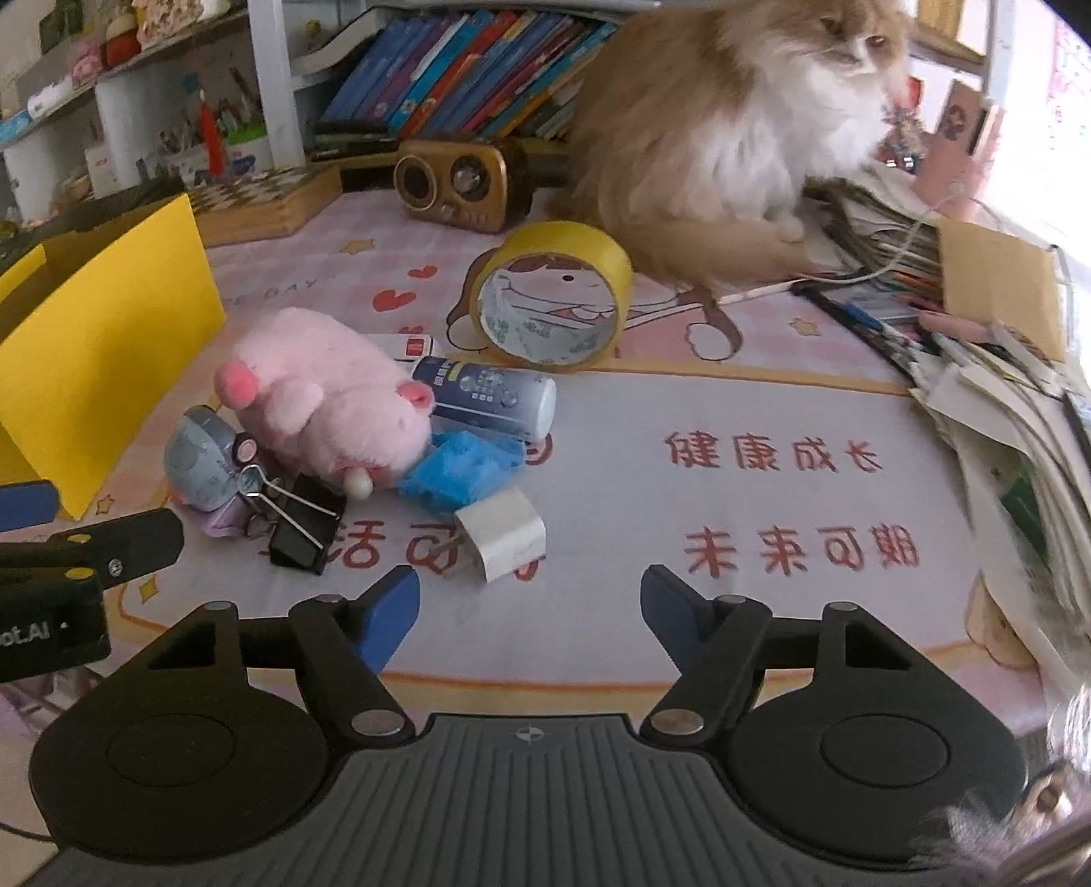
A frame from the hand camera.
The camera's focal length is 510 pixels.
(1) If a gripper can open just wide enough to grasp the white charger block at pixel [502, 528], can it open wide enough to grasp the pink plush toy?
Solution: No
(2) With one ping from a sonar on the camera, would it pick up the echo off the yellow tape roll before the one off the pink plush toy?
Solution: No
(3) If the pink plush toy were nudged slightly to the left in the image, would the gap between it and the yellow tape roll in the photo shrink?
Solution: No
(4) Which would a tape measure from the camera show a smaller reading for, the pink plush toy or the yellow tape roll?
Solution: The pink plush toy
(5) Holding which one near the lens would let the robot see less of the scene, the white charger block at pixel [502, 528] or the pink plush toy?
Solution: The pink plush toy
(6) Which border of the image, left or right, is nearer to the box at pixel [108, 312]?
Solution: Left
